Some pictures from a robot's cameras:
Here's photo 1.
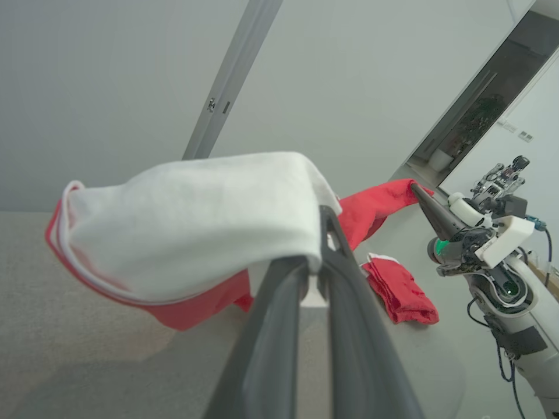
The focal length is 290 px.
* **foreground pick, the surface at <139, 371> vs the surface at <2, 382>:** the surface at <2, 382>
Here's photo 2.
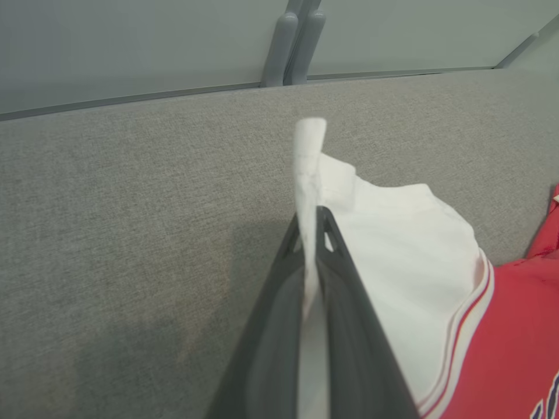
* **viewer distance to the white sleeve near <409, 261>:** 16.8 centimeters
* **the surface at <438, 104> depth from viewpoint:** 28.9 centimeters
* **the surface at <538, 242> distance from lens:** 22.7 centimeters
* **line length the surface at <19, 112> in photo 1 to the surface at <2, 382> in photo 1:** 49.7 centimeters
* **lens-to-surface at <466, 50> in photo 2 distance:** 79.1 centimeters
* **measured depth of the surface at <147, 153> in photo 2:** 18.0 centimeters
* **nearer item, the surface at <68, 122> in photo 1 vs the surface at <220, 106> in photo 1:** the surface at <68, 122> in photo 1
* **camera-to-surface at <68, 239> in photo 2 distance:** 14.7 centimeters
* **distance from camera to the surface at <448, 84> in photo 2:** 31.9 centimeters
